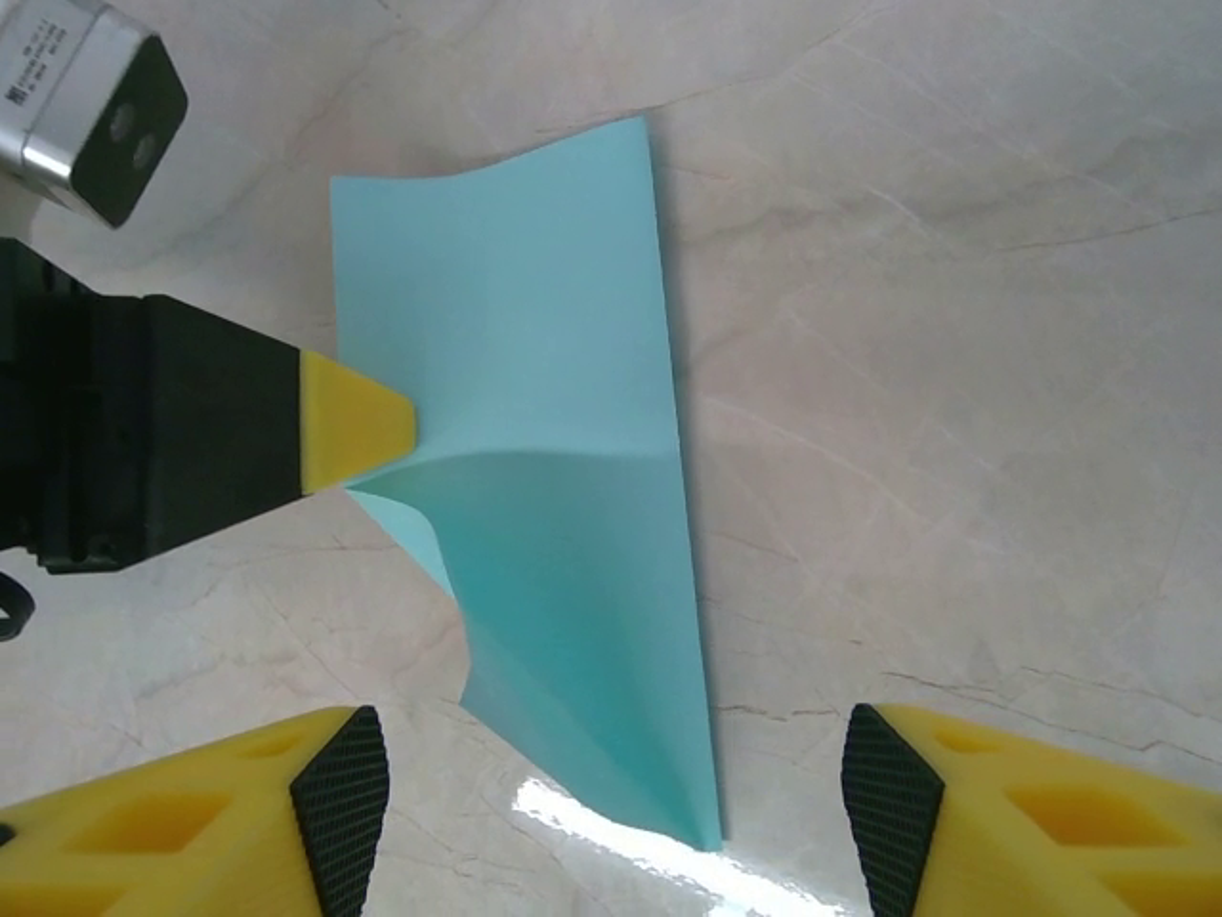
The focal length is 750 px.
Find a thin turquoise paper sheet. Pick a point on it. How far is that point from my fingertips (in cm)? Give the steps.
Where the fingertips would meet: at (614, 744), depth ≈ 9.3 cm
Thin turquoise paper sheet: at (499, 291), depth ≈ 23.0 cm
Forward = object depth − fingertip depth = 23.0 − 9.3 = 13.7 cm
Right of the fingertips ≈ -3.3 cm
Down from the fingertips ≈ -8.7 cm
Distance = √(forward² + right² + down²) = √(13.7² + (-3.3)² + (-8.7)²) = 16.6 cm
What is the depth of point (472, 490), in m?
0.228
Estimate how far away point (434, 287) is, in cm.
24.4
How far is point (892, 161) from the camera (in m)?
0.175
